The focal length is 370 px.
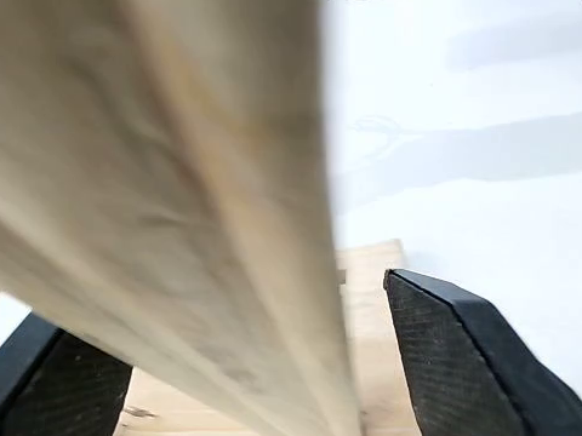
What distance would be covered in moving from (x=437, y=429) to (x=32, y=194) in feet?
0.268

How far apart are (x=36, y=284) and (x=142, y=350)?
2.0cm

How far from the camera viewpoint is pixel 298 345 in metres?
0.066

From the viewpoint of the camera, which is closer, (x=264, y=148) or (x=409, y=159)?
(x=264, y=148)

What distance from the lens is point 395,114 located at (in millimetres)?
362

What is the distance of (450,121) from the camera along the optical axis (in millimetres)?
326

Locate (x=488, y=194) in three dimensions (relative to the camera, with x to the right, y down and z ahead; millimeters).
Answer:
(132, -15, 255)

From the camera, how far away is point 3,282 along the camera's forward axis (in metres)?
0.054

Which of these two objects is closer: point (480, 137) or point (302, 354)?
point (302, 354)

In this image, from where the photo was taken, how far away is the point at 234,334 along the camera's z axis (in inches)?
2.39

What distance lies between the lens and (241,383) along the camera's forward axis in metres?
0.077

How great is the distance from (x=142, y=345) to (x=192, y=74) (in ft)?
0.148

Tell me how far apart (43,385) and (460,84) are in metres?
0.387

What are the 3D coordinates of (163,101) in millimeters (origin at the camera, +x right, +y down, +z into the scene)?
(-17, -15, 49)

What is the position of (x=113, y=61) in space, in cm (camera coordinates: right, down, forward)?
(-2.2, -1.9, 4.6)

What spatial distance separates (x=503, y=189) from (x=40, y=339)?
0.883ft

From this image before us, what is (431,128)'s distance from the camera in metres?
0.328

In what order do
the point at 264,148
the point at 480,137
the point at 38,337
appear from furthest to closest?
the point at 480,137 > the point at 38,337 > the point at 264,148

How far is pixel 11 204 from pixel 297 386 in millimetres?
66

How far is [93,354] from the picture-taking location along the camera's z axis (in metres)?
0.073

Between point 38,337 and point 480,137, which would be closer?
point 38,337

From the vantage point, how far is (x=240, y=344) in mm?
63

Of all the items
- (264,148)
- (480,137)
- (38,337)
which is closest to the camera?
(264,148)
